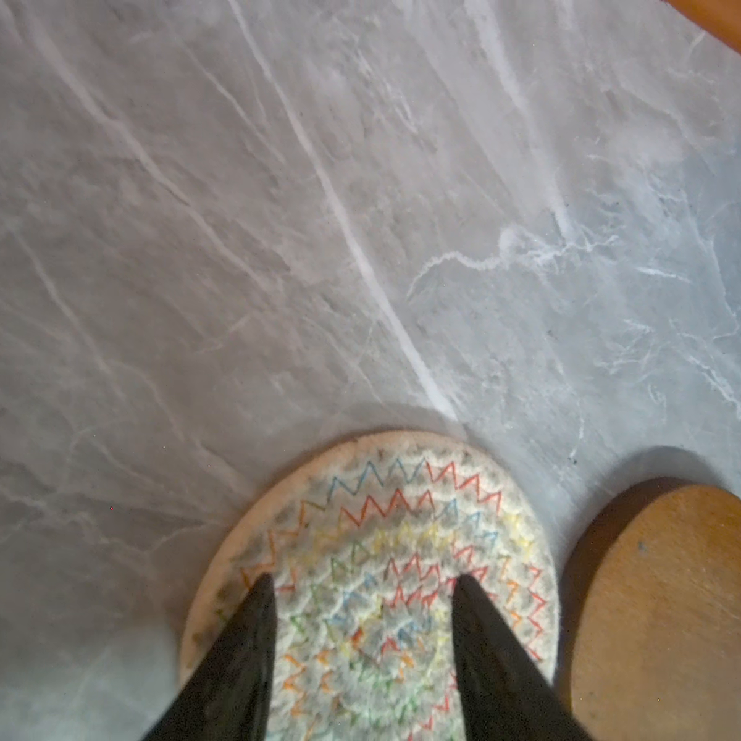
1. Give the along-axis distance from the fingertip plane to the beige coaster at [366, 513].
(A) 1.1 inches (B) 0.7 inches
B
